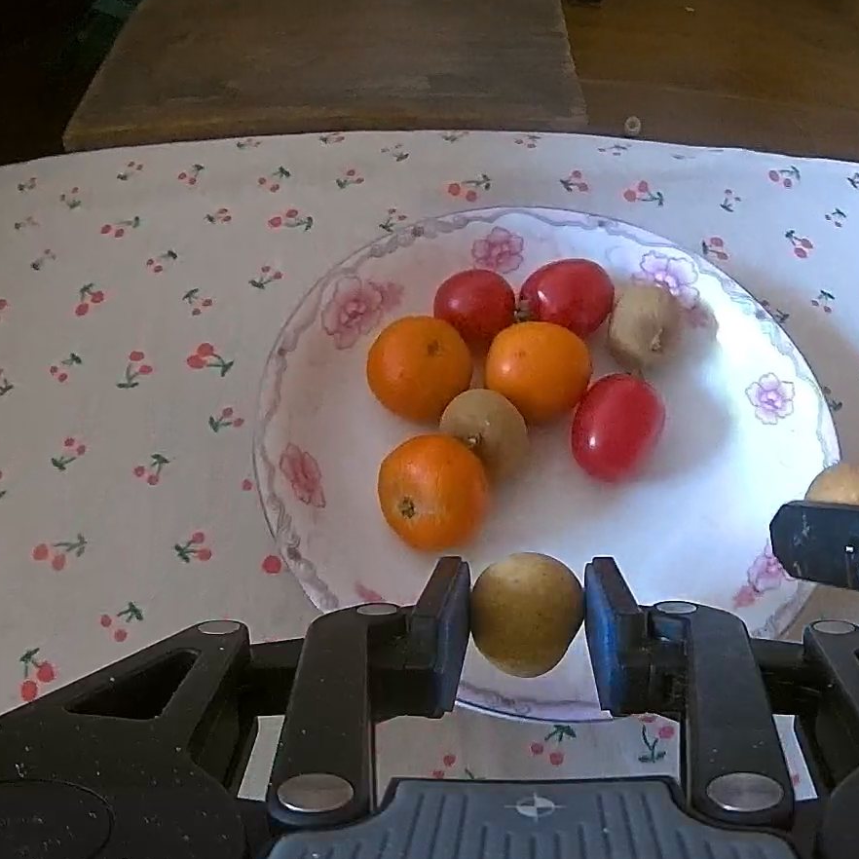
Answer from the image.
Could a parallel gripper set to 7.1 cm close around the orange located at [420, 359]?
yes

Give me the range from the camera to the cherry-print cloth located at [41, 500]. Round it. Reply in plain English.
About 21 cm.

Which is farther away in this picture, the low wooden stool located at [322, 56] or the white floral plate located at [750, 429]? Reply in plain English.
My answer is the low wooden stool.

